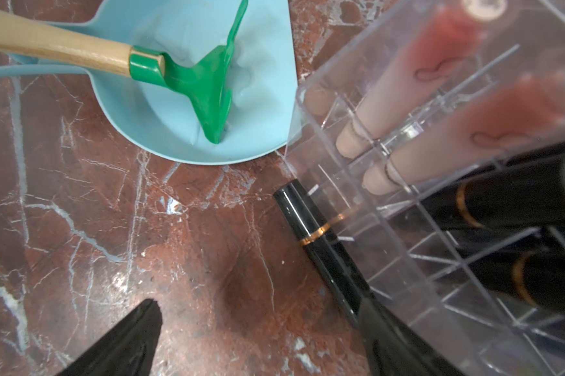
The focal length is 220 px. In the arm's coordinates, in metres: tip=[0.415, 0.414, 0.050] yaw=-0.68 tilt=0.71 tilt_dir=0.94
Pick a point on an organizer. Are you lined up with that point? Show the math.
Organizer: at (508, 348)
Spot straight below the gripper: (262, 290)
Gap right in the picture ≈ 0.135 m
Gap up in the picture ≈ -0.026 m
Picture right, in the arm's axes = (cos(yaw), sin(yaw)) = (cos(-0.68), sin(-0.68)) = (0.778, -0.629)
Picture up, in the arm's axes = (-sin(yaw), cos(yaw)) = (0.629, 0.778)
Move = gap right × picture right + gap up × picture up = 0.135 × (0.778, -0.629) + (-0.026) × (0.629, 0.778) = (0.089, -0.105) m
New position = tip + move = (0.415, 0.414) + (0.089, -0.105) = (0.504, 0.309) m
Distance to move = √(0.089² + (-0.105)²) = 0.138 m
Lined up (within 0.02 m)? 0.138 ≥ 0.02, so no
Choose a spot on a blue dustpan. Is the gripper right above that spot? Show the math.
Blue dustpan: at (178, 21)
Spot straight below the gripper: (262, 290)
Gap right in the picture ≈ -0.064 m
Gap up in the picture ≈ 0.180 m
Picture right, in the arm's axes = (cos(yaw), sin(yaw)) = (cos(-0.68), sin(-0.68)) = (0.778, -0.629)
Picture up, in the arm's axes = (-sin(yaw), cos(yaw)) = (0.629, 0.778)
Move = gap right × picture right + gap up × picture up = -0.064 × (0.778, -0.629) + 0.180 × (0.629, 0.778) = (0.063, 0.180) m
New position = tip + move = (0.415, 0.414) + (0.063, 0.180) = (0.478, 0.594) m
Distance to move = √(0.063² + 0.180²) = 0.191 m
Lined up (within 0.02 m)? 0.191 ≥ 0.02, so no
